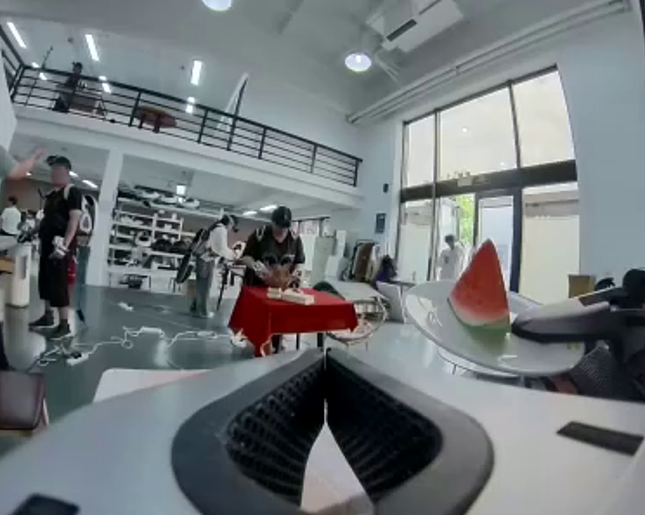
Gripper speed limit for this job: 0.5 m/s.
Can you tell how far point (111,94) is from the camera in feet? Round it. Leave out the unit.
11
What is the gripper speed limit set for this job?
0.5 m/s
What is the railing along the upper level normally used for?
Keeping people from falling off
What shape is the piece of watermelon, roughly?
A triangular wedge
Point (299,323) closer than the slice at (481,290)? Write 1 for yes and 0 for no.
0
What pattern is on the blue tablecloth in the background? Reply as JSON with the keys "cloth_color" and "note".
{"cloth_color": "red", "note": "The tablecloth in the background is red, not blue, and it looks plain."}
